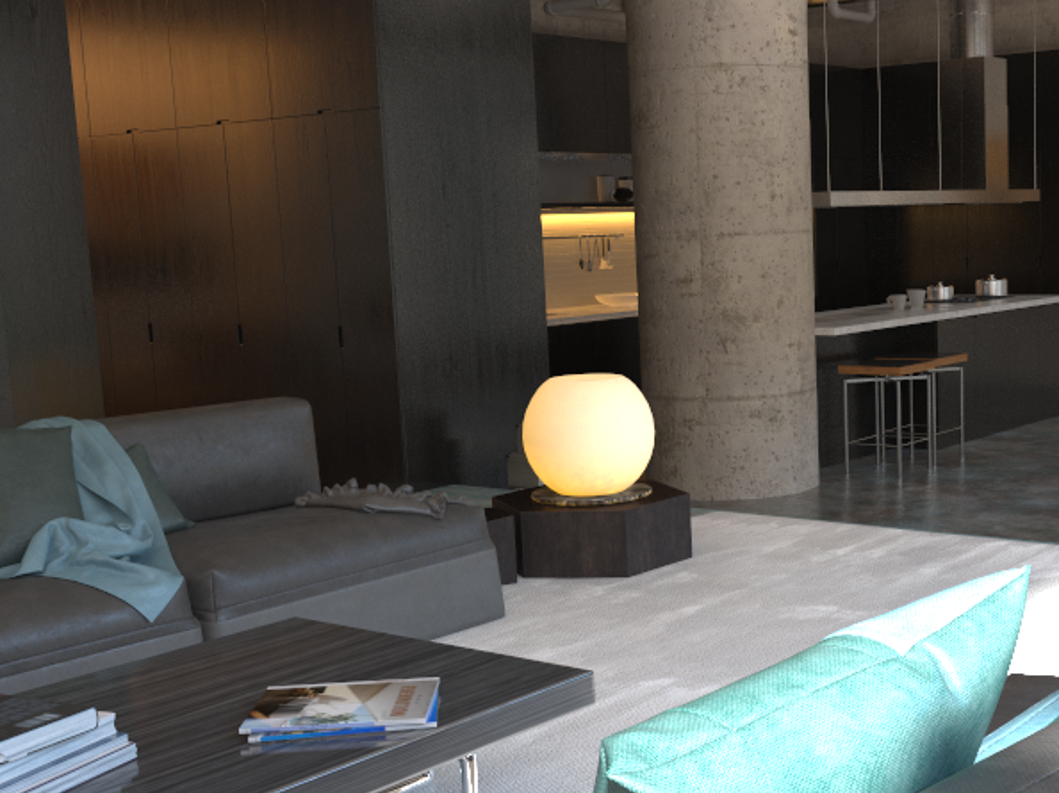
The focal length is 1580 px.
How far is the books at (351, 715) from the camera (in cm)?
286.3
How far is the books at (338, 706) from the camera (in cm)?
286.5
